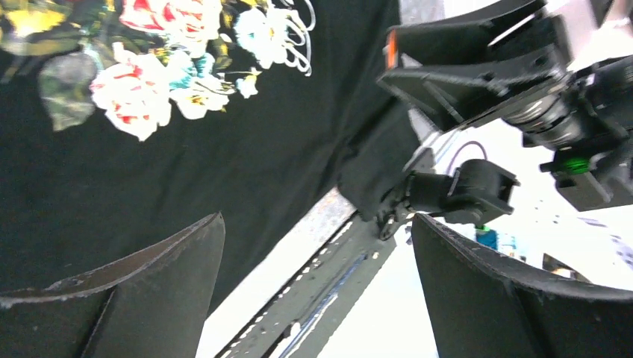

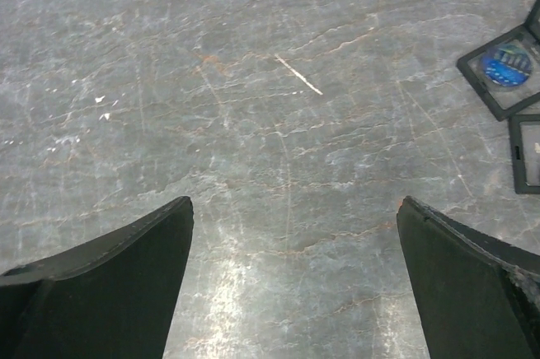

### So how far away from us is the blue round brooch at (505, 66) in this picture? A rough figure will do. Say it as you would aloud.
Thirty-one centimetres

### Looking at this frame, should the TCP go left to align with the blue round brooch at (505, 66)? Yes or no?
No

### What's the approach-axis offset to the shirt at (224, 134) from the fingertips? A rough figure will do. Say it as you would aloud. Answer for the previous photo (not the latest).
Twelve centimetres

